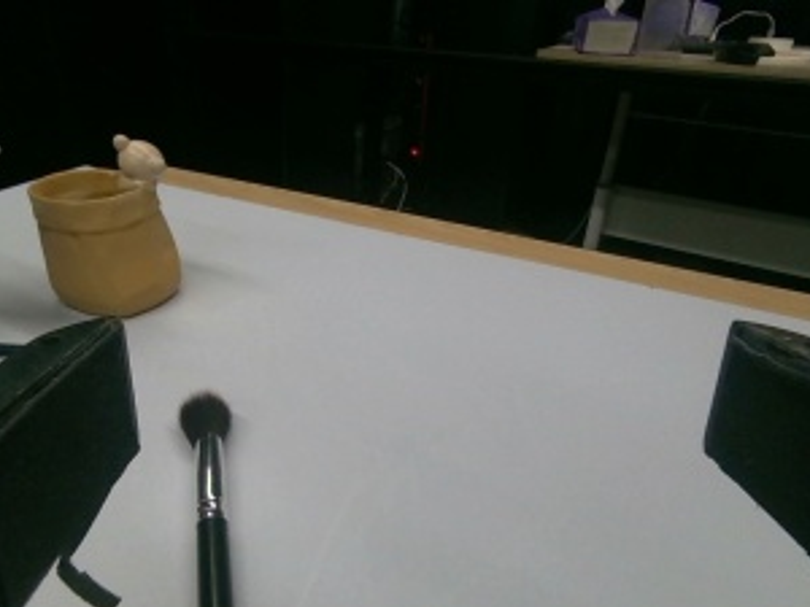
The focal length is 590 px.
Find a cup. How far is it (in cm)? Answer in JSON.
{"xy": [112, 257], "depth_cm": 35.5}
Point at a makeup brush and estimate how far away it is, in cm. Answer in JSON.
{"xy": [203, 416], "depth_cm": 26.8}
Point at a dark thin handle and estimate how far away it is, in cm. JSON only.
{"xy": [214, 592], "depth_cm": 19.7}
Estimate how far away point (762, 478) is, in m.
0.081
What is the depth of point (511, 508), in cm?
24.3
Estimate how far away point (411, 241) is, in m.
0.488
